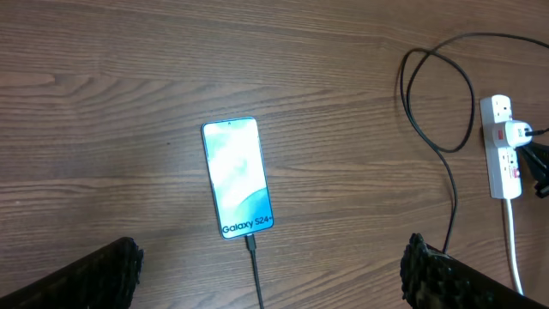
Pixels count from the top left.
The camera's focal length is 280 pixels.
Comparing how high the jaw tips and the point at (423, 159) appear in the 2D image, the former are lower.
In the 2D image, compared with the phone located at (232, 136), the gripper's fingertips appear lower.
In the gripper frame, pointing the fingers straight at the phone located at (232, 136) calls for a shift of 59 mm left and 72 mm down.
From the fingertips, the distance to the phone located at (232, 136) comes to 297 mm.
